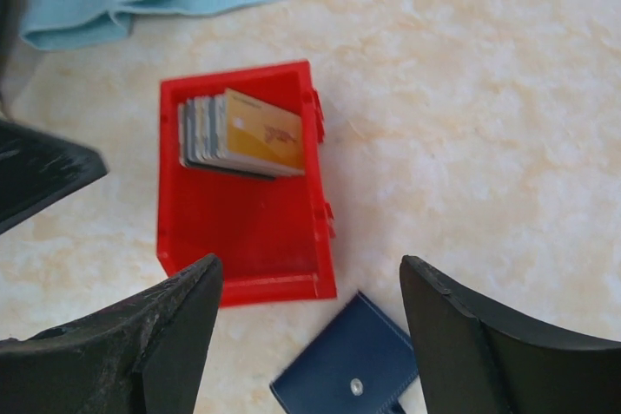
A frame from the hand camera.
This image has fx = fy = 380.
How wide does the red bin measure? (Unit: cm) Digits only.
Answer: 11.8
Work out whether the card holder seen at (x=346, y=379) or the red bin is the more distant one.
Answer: red bin
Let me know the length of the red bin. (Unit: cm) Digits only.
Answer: 18.0
